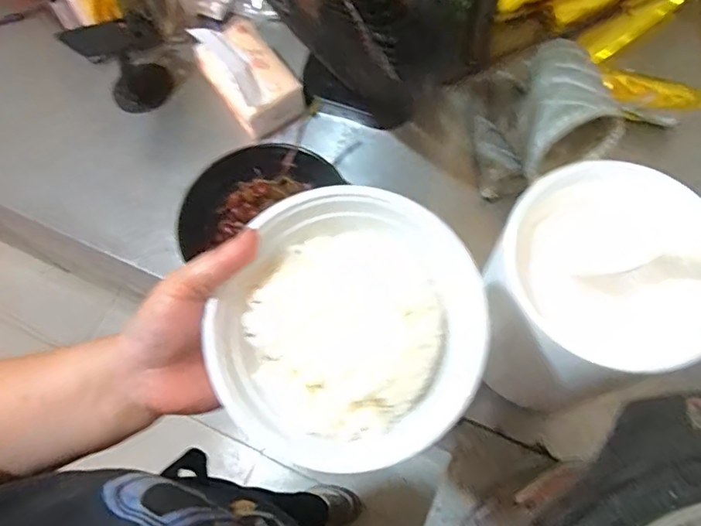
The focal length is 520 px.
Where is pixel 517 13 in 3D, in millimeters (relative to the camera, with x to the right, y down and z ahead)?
(245, -366, 767)

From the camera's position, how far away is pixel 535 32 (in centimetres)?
74.6

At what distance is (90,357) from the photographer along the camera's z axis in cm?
33.2

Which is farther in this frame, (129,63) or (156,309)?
(129,63)

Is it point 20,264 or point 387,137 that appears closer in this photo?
point 387,137

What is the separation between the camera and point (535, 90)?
2.025 ft

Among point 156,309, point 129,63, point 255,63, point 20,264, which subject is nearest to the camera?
point 156,309

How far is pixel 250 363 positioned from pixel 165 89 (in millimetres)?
578

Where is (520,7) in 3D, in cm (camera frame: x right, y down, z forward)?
(24.9, -37.5, 76.6)

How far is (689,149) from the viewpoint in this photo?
679mm

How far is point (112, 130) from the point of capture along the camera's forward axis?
2.530ft

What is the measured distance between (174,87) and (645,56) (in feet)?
2.40

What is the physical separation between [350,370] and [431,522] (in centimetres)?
34.4

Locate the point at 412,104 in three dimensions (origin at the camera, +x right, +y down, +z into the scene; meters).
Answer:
(0.098, -0.250, 0.823)

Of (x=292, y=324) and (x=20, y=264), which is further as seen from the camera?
(x=20, y=264)

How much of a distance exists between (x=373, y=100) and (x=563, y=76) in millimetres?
310

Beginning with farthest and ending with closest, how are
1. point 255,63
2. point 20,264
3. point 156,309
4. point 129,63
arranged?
point 20,264 → point 129,63 → point 255,63 → point 156,309

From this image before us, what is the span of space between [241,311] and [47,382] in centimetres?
13.2

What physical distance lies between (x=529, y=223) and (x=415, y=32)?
1.399 ft

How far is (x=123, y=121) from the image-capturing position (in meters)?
0.77

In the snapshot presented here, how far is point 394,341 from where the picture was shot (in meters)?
0.31

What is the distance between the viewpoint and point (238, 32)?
0.72 meters

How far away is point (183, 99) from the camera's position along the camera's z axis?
2.472 feet
